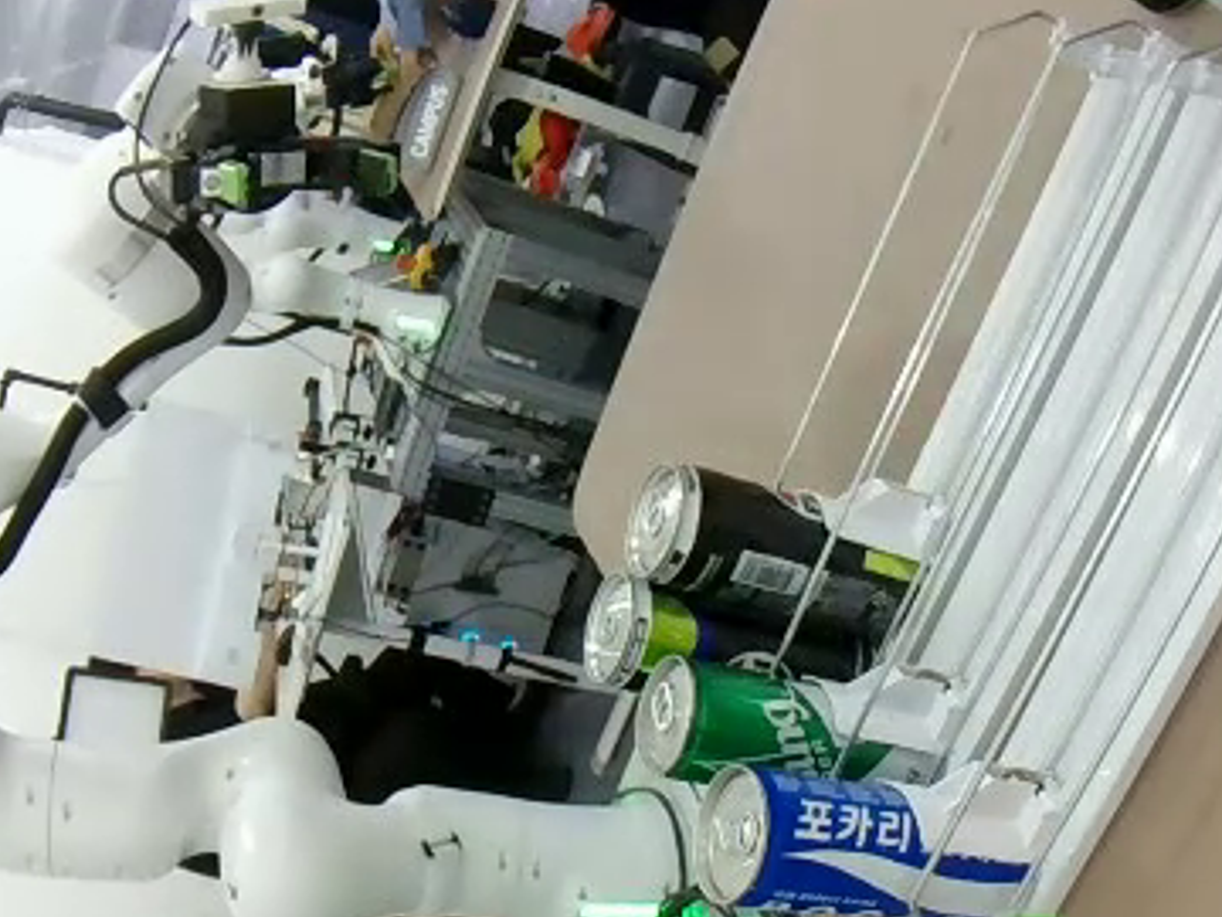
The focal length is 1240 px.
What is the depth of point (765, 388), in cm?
80.5
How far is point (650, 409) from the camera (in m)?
0.969
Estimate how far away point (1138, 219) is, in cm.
50.9
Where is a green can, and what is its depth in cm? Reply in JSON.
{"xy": [711, 718], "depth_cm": 49.7}
